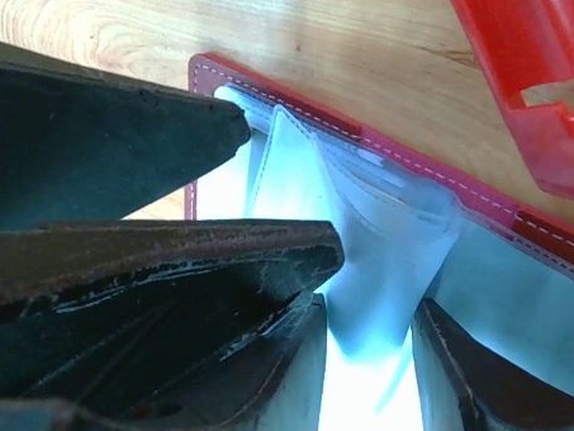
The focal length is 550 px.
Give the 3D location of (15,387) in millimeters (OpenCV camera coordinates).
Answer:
(-39, 25, 85)

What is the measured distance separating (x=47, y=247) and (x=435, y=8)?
87 millimetres

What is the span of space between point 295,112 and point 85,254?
8.0 centimetres

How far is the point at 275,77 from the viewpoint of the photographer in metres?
0.15

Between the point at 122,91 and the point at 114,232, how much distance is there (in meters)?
0.05

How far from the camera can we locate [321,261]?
110mm

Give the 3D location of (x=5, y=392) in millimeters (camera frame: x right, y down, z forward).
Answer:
(-40, 26, 84)

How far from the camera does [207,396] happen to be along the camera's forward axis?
0.08m

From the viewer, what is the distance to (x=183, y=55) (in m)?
0.17

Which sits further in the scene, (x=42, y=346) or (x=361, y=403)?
(x=361, y=403)

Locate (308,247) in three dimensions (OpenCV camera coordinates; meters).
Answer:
(0.004, 0.006, 0.103)

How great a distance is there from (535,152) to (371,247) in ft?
0.21

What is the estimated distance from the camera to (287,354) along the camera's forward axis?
0.10 meters

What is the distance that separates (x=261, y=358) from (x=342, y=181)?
0.05 m

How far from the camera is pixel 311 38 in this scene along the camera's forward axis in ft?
0.45

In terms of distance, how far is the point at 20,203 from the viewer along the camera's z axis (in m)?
0.12

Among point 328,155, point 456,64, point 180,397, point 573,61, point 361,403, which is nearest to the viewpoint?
point 573,61

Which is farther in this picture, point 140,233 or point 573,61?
point 140,233

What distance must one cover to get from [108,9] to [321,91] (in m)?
0.08

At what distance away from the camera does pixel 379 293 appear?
0.14 meters

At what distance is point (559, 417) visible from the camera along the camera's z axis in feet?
0.20

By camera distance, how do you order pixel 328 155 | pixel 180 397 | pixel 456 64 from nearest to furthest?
pixel 180 397 < pixel 456 64 < pixel 328 155
